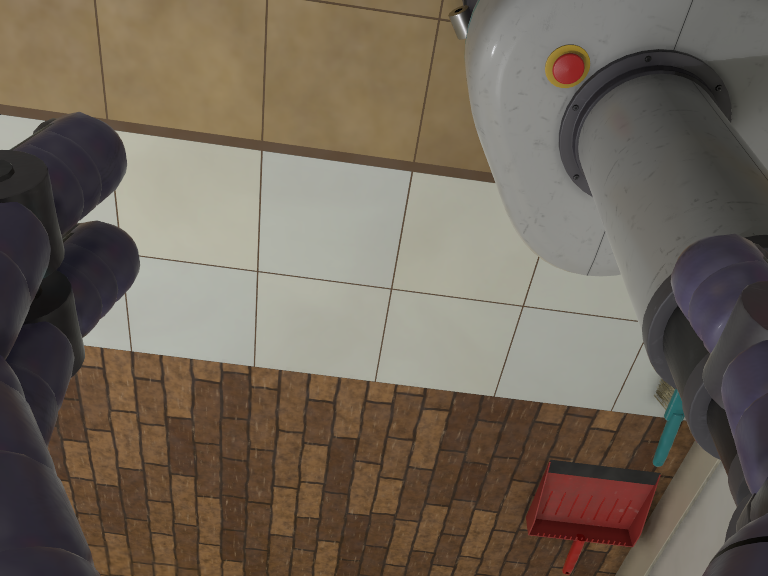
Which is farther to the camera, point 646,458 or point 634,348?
point 646,458

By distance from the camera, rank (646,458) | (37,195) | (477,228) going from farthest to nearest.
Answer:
1. (646,458)
2. (477,228)
3. (37,195)

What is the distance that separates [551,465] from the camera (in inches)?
61.99

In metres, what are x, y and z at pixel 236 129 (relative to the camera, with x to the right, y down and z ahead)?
(-0.227, -0.244, 1.131)

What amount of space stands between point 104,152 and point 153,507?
1.802 metres

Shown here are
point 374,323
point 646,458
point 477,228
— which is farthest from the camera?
point 646,458

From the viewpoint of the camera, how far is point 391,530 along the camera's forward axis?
68.72 inches

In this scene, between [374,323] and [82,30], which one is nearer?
[82,30]

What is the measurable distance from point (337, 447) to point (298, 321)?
1.163 feet

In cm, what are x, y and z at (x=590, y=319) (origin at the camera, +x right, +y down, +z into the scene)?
(37.5, 5.7, 133.0)

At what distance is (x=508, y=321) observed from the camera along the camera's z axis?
4.400ft

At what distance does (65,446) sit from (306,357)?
2.026 feet

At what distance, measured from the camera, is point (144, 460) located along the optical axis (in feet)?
5.330

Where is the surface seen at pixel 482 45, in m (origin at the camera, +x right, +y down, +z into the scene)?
(0.106, -0.261, 0.788)

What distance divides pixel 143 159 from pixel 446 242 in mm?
511

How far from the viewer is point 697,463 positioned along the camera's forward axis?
149.0 cm

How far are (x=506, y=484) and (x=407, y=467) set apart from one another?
0.738 ft

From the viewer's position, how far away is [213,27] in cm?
103.7

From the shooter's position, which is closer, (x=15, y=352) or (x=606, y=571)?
(x=15, y=352)

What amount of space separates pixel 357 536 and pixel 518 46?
1.323m

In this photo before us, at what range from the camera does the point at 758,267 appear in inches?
3.41

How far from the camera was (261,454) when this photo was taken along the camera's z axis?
1.596 meters

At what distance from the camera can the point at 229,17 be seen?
1027mm
